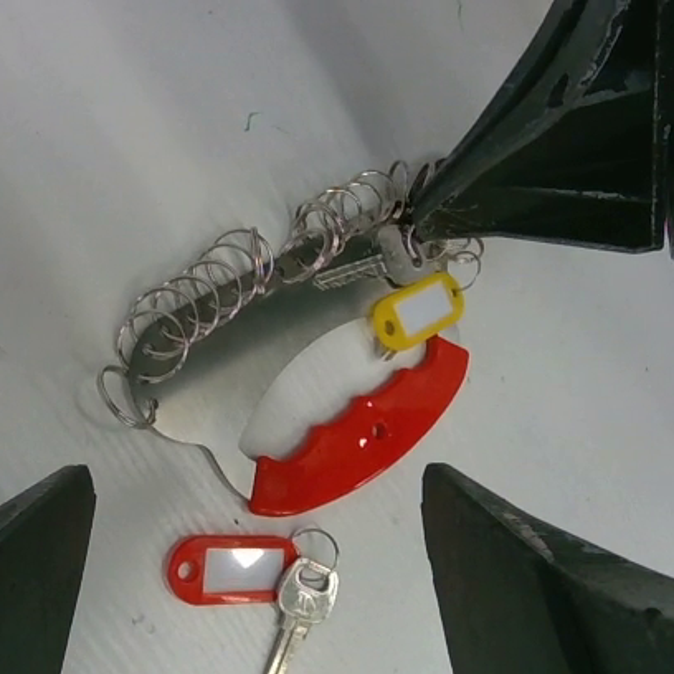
Q: Would moving the yellow tag located at 417,311 a bit to the right, as the camera sees it, bring it sideways closer to the red-tagged key located at 251,582?
A: no
Q: Which side edge of the image does the red-tagged key located at 251,582 fail to be nearer to than the yellow tag located at 417,311, left or right?
A: right
